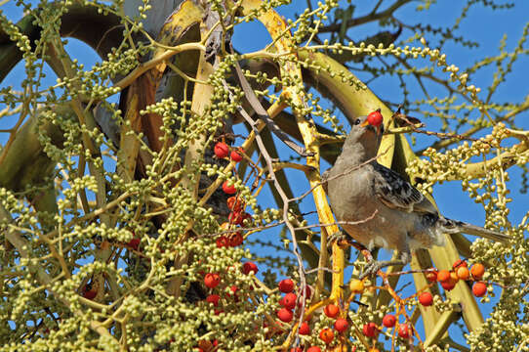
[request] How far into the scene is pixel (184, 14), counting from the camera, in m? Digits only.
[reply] 1.47
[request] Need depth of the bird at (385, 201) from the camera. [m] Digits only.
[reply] 1.47
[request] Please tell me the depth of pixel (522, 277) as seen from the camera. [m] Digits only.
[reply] 1.25
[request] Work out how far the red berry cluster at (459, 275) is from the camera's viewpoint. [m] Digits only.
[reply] 1.23
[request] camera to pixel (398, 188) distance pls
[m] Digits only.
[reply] 1.47
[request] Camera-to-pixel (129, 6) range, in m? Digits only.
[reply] 1.70
